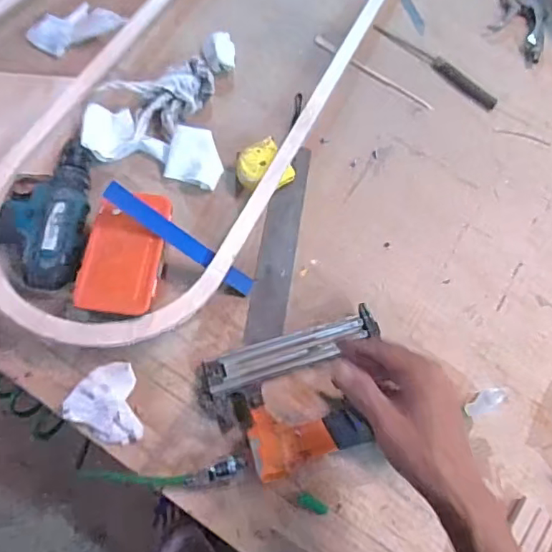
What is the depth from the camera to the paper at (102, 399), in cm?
58.7
